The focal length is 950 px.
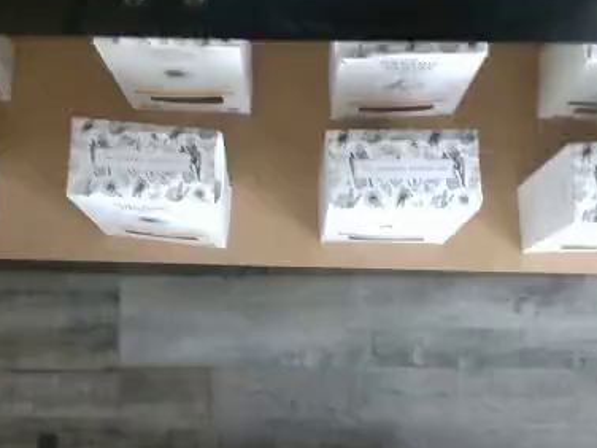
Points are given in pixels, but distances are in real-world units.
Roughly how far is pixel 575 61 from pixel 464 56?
0.109 m

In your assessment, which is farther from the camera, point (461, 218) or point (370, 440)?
point (370, 440)

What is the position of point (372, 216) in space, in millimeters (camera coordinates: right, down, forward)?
(60, -6, 782)

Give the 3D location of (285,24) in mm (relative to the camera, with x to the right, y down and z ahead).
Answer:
(-5, -70, 343)

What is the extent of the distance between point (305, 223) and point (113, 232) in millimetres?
186

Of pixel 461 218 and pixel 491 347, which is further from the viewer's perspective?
pixel 491 347

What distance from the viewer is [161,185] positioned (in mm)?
756

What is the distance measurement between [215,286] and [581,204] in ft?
1.301

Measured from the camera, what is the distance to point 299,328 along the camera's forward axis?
98.7cm

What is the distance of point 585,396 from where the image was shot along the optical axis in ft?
3.209

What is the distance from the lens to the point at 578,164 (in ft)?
2.496

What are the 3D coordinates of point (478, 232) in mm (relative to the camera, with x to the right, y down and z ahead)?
(173, 9, 932)

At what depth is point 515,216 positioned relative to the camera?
0.935 meters

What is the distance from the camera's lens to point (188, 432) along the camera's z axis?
0.967 m

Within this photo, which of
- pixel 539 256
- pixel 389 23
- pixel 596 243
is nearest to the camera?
pixel 389 23

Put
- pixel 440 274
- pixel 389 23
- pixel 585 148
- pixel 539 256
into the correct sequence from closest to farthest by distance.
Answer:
pixel 389 23
pixel 585 148
pixel 539 256
pixel 440 274

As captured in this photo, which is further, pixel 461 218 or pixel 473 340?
pixel 473 340

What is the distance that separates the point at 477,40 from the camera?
35.6cm

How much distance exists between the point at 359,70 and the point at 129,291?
1.149 ft

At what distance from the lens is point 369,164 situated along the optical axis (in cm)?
76.2

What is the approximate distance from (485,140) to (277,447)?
1.211ft

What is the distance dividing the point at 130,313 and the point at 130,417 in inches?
4.20

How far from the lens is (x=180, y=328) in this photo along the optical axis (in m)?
0.986
